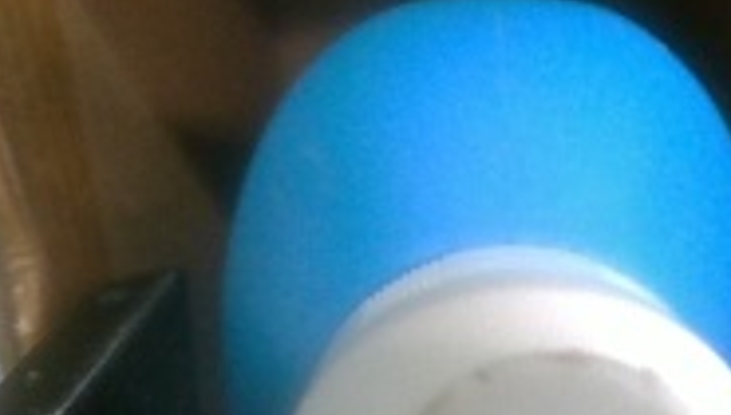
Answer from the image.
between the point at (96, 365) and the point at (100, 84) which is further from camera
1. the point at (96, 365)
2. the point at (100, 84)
2
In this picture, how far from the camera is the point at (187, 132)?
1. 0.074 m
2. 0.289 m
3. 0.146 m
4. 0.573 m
3
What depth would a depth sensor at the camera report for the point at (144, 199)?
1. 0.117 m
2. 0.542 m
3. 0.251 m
1
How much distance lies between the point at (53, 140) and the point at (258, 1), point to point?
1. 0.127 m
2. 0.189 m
1
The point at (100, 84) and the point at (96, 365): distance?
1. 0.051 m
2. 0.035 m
1
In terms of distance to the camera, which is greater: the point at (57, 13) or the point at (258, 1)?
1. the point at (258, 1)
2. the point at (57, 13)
1
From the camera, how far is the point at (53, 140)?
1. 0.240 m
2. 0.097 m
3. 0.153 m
2
